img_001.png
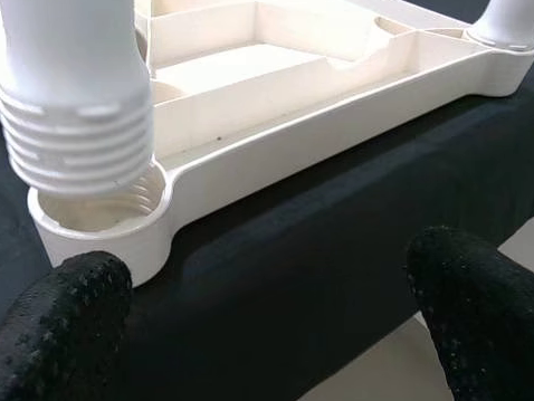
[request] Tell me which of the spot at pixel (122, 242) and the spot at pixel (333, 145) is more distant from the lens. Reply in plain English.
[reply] The spot at pixel (333, 145) is the more distant one.
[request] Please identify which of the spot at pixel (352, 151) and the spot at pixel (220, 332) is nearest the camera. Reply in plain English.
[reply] Pretty sure it's the spot at pixel (220, 332).
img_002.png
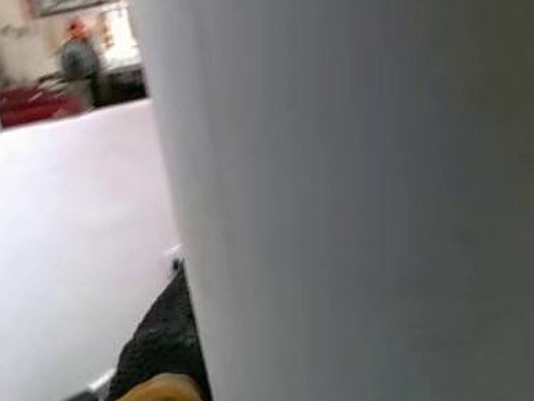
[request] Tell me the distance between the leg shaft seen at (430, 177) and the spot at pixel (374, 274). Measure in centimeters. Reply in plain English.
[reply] Best guess: 1.1 centimeters.
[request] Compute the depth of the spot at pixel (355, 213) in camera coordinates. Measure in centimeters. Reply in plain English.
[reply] Roughly 5.0 centimeters from the viewpoint.
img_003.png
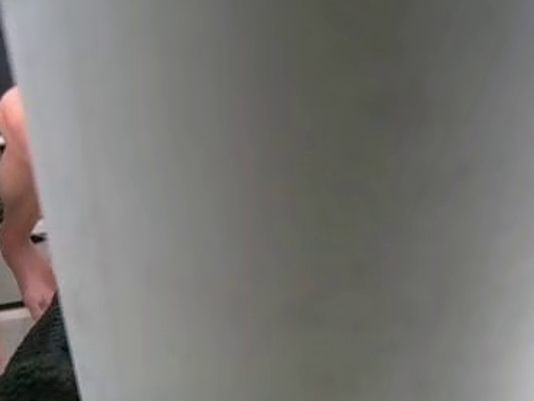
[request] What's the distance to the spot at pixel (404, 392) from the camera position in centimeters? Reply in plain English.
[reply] Approximately 5.6 centimeters.
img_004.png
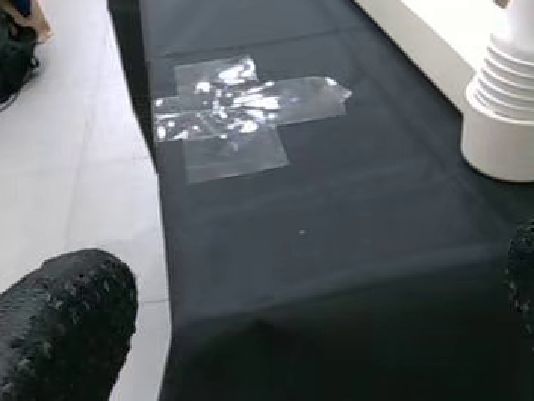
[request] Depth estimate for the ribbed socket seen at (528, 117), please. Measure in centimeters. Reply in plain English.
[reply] Maybe 28.2 centimeters.
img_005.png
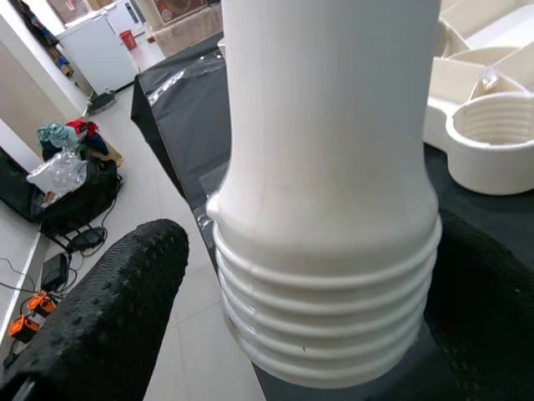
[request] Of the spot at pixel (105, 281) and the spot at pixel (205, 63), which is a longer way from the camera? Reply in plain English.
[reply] The spot at pixel (205, 63) lies farther out.
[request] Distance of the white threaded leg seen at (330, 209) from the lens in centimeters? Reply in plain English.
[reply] About 5.9 centimeters from the camera.
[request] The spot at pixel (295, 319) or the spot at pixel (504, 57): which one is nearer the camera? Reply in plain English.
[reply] It's the spot at pixel (295, 319).
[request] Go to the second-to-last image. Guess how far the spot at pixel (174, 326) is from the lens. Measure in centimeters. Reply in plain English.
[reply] Somewhere near 26.1 centimeters.
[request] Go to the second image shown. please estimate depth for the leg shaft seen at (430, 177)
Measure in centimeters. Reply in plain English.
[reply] 4.7 centimeters.
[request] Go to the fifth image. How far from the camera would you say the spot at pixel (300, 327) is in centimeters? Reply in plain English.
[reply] 6.3 centimeters from the camera.
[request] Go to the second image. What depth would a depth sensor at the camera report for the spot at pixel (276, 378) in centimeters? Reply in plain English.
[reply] 6.2 centimeters.
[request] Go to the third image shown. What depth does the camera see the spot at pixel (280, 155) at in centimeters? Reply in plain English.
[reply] The camera is 4.7 centimeters from the spot at pixel (280, 155).
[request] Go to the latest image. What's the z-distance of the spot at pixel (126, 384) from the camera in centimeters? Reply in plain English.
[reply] Approximately 6.3 centimeters.
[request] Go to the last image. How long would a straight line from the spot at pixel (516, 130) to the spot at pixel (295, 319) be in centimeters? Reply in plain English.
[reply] Roughly 20.2 centimeters.
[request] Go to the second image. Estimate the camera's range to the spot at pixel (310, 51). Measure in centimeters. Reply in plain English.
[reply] It's 4.5 centimeters away.
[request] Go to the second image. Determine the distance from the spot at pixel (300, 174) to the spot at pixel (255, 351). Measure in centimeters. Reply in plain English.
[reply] It's about 2.3 centimeters.
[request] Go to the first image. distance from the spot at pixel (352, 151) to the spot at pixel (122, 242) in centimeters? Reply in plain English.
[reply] Roughly 16.4 centimeters in a straight line.
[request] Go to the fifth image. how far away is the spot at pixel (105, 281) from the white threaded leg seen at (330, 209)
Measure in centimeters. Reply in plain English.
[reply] Estimated: 4.4 centimeters.
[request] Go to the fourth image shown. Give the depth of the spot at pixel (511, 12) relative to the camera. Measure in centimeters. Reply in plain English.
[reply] The spot at pixel (511, 12) sits about 27.0 centimeters away.
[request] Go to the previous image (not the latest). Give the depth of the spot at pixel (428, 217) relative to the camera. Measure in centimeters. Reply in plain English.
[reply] Roughly 29.2 centimeters.
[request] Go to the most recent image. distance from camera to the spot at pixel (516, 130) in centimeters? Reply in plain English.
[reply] That's 19.6 centimeters.
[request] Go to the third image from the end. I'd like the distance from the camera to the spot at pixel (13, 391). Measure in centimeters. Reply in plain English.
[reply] It's roughly 6.4 centimeters from the lens.
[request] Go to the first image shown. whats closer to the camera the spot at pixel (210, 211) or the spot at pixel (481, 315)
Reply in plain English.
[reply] Pretty sure it's the spot at pixel (481, 315).
